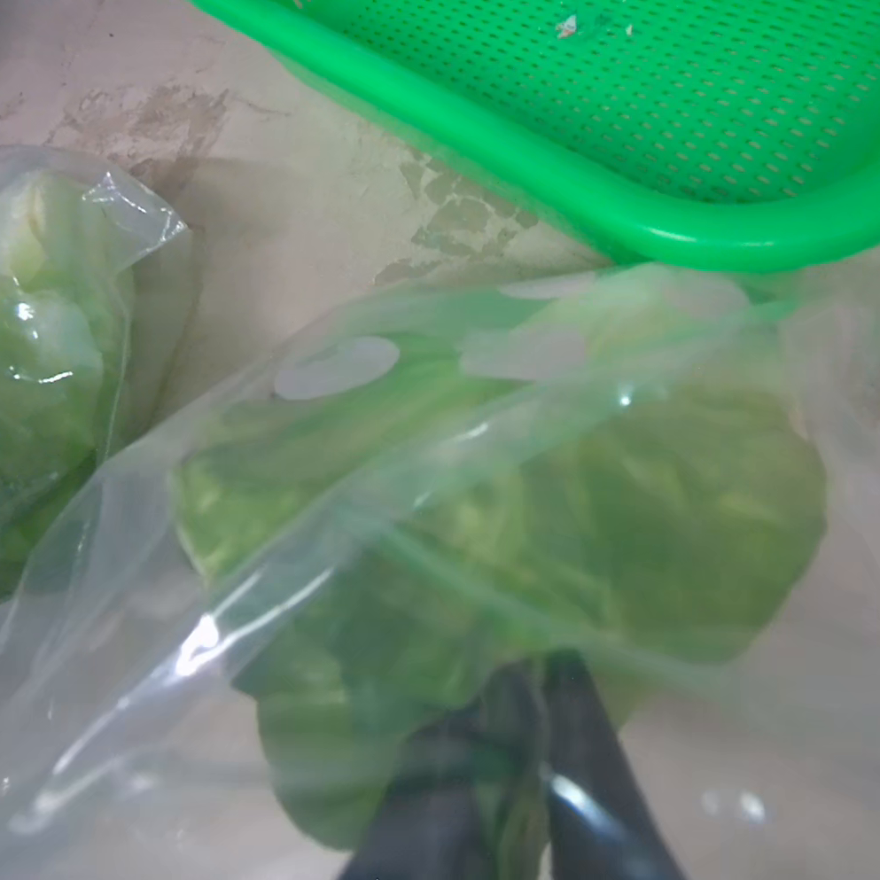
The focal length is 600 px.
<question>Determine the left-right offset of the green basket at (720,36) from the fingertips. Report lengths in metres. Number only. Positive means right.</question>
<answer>0.101</answer>
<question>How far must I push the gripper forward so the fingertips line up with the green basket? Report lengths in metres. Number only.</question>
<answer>0.272</answer>
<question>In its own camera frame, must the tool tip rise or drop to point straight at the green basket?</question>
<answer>up</answer>
